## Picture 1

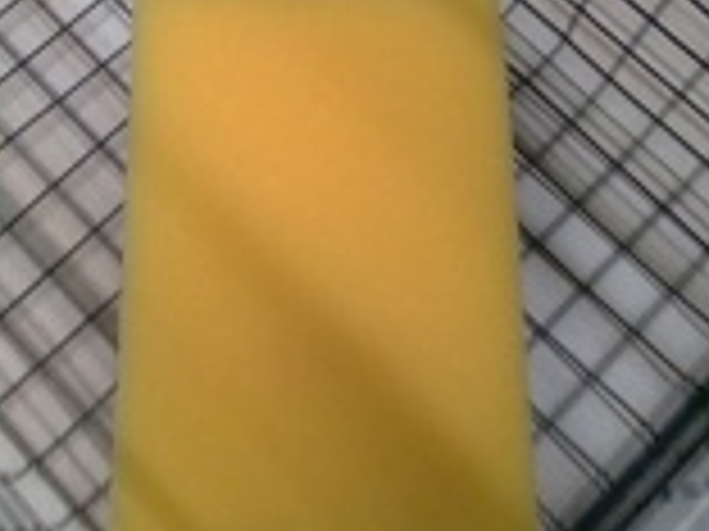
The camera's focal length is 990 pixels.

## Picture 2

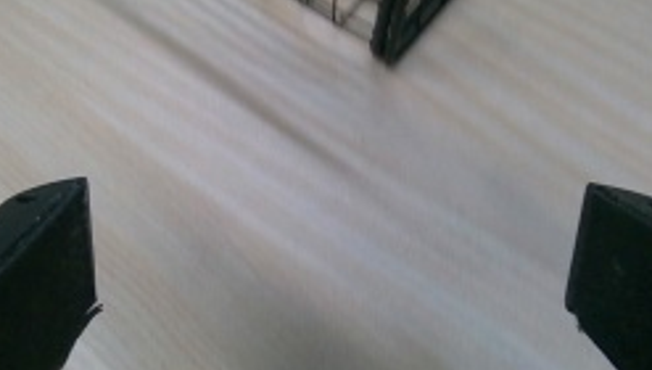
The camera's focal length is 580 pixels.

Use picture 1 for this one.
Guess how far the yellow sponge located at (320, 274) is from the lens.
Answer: roughly 16.9 cm
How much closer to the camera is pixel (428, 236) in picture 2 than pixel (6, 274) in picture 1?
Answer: 4.5 cm
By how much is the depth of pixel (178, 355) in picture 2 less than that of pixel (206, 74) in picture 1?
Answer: 3.9 cm
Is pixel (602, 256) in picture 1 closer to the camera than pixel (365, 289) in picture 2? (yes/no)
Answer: no
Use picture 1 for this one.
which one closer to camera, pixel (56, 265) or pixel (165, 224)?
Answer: pixel (165, 224)
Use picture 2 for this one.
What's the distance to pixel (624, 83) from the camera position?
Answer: roughly 17.3 cm
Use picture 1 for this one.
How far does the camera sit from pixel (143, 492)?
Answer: roughly 15.7 cm
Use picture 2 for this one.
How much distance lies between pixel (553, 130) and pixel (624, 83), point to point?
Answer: roughly 2.8 cm
